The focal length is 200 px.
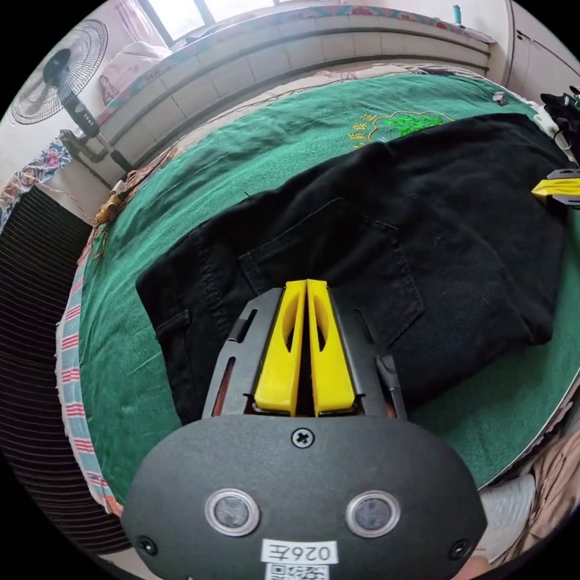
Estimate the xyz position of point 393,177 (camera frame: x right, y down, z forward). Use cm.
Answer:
(12.3, -13.8, 19.5)

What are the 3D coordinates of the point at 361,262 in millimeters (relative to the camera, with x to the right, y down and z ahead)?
(67, -26, 178)

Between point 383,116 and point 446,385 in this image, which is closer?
point 446,385

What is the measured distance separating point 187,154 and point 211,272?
1.281 ft

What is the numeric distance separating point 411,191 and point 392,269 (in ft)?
0.361

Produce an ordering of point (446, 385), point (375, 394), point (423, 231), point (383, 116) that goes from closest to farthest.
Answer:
point (375, 394)
point (446, 385)
point (423, 231)
point (383, 116)

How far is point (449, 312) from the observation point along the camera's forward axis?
0.142m

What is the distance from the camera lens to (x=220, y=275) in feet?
0.617

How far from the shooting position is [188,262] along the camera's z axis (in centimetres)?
19.1

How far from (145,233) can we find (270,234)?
1.100 feet

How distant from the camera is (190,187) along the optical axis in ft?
1.105

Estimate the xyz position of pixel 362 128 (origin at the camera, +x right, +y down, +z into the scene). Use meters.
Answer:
(0.120, -0.282, 0.258)

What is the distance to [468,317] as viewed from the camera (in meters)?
0.132

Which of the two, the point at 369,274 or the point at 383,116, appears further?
the point at 383,116

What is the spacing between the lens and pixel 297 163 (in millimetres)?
259

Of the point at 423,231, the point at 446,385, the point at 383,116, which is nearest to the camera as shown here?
the point at 446,385

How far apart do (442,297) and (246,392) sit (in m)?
0.180

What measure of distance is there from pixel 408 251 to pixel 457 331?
0.296 ft

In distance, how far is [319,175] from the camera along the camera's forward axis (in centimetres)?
19.3

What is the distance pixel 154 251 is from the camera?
304 millimetres

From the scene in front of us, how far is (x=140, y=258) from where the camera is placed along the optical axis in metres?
0.321

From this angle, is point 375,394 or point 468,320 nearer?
point 375,394

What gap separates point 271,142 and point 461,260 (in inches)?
14.37
